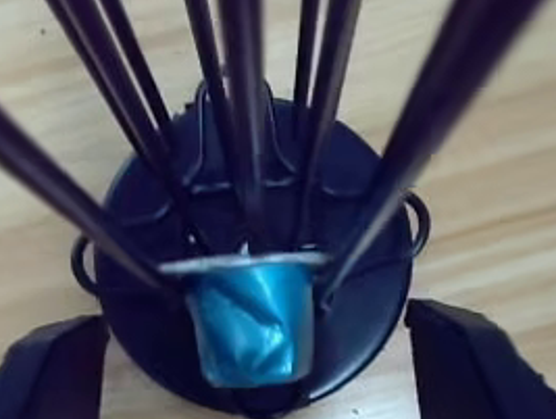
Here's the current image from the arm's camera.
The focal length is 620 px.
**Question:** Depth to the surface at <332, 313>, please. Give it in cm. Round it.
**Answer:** I'd say 21 cm.

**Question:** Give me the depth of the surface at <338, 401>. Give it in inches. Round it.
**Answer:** Close to 8 in.

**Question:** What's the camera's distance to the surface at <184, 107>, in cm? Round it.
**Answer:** Estimated at 24 cm.

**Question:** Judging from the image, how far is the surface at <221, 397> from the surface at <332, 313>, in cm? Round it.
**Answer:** Around 5 cm.

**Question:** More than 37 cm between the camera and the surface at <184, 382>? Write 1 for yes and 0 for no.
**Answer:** 0

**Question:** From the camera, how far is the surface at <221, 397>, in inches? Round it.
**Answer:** Estimated at 8 in.

